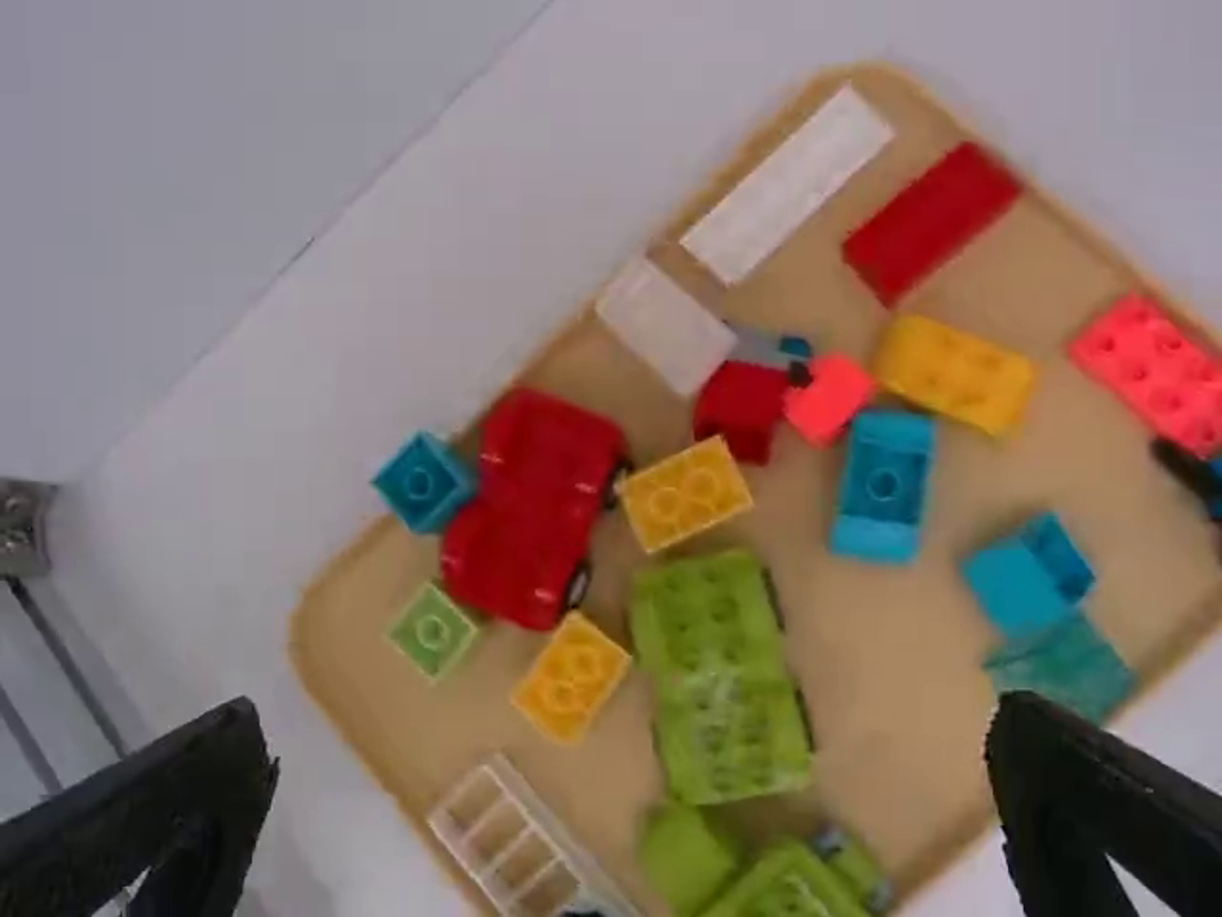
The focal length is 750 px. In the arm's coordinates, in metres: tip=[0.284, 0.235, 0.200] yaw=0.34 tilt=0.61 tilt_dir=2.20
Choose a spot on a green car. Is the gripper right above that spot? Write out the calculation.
Green car: pixel (716, 673)
Where the gripper would land: (730, 617)
Gap right in the image: about -0.007 m
Gap up in the image: about -0.022 m
Image right, in the arm's axes = (cos(yaw), sin(yaw)) = (cos(0.34), sin(0.34)) = (0.943, 0.333)
Image up, in the arm's axes = (-sin(yaw), cos(yaw)) = (-0.333, 0.943)
Move = gap right * image right + gap up * image up = -0.007 * (0.943, 0.333) + (-0.022) * (-0.333, 0.943) = (0.001, -0.023) m
Goal = tip + move = (0.284, 0.235) + (0.001, -0.023) = (0.285, 0.212) m
Length of the move = sqrt(0.001^2 + (-0.023)^2) = 0.023 m
Lined up (within 0.02 m)? 0.023 >= 0.02, so no
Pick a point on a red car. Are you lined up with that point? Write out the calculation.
Red car: pixel (533, 505)
Where the gripper would land: (730, 617)
Gap right in the image: about -0.081 m
Gap up in the image: about 0.046 m
Image right, in the arm's axes = (cos(yaw), sin(yaw)) = (cos(0.34), sin(0.34)) = (0.943, 0.333)
Image up, in the arm's axes = (-sin(yaw), cos(yaw)) = (-0.333, 0.943)
Move = gap right * image right + gap up * image up = -0.081 * (0.943, 0.333) + 0.046 * (-0.333, 0.943) = (-0.092, 0.016) m
Goal = tip + move = (0.284, 0.235) + (-0.092, 0.016) = (0.192, 0.251) m
Length of the move = sqrt((-0.092)^2 + 0.016^2) = 0.093 m
Lined up (within 0.02 m)? 0.093 >= 0.02, so no
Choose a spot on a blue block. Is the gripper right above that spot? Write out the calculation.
Blue block: pixel (884, 484)
Where the gripper would land: (730, 617)
Gap right in the image: about 0.061 m
Gap up in the image: about 0.052 m
Image right, in the arm's axes = (cos(yaw), sin(yaw)) = (cos(0.34), sin(0.34)) = (0.943, 0.333)
Image up, in the arm's axes = (-sin(yaw), cos(yaw)) = (-0.333, 0.943)
Move = gap right * image right + gap up * image up = 0.061 * (0.943, 0.333) + 0.052 * (-0.333, 0.943) = (0.040, 0.069) m
Goal = tip + move = (0.284, 0.235) + (0.040, 0.069) = (0.324, 0.304) m
Length of the move = sqrt(0.040^2 + 0.069^2) = 0.080 m
Lined up (within 0.02 m)? 0.080 >= 0.02, so no
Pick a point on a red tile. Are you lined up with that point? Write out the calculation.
Red tile: pixel (934, 222)
Where the gripper would land: (730, 617)
Gap right in the image: about 0.084 m
Gap up in the image: about 0.156 m
Image right, in the arm's axes = (cos(yaw), sin(yaw)) = (cos(0.34), sin(0.34)) = (0.943, 0.333)
Image up, in the arm's axes = (-sin(yaw), cos(yaw)) = (-0.333, 0.943)
Move = gap right * image right + gap up * image up = 0.084 * (0.943, 0.333) + 0.156 * (-0.333, 0.943) = (0.027, 0.175) m
Goal = tip + move = (0.284, 0.235) + (0.027, 0.175) = (0.311, 0.410) m
Length of the move = sqrt(0.027^2 + 0.175^2) = 0.177 m
Lined up (within 0.02 m)? 0.177 >= 0.02, so no
